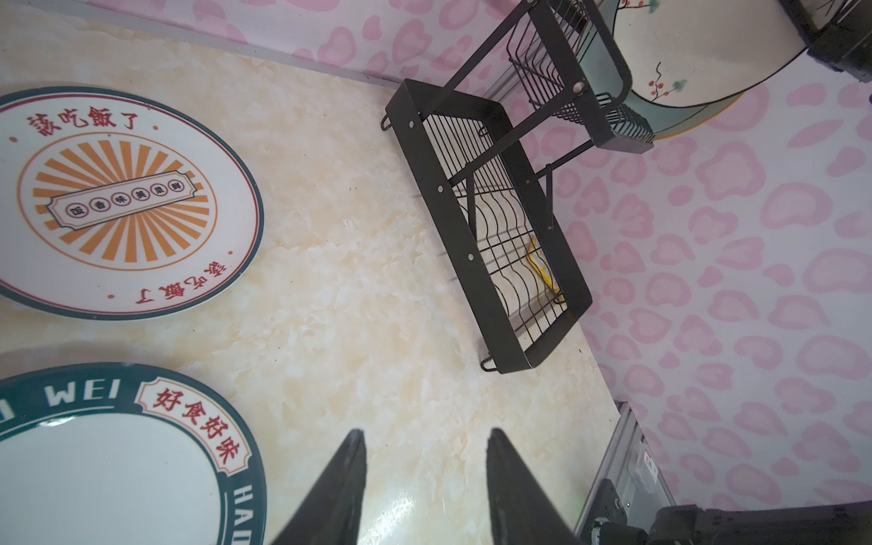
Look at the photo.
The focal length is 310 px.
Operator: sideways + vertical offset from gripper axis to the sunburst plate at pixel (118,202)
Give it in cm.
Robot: left: 23.5 centimeters; up: 2.7 centimeters
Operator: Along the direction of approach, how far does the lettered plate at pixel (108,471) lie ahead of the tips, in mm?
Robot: 60 millimeters
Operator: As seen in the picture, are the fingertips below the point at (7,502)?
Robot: no
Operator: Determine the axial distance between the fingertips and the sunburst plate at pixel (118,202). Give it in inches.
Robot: 6.9 inches
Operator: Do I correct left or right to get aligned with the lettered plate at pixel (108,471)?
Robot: left
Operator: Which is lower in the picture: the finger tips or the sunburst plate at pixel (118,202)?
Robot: the finger tips
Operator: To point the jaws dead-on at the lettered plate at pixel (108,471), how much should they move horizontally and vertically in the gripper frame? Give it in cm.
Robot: left: 19.8 centimeters; down: 10.4 centimeters
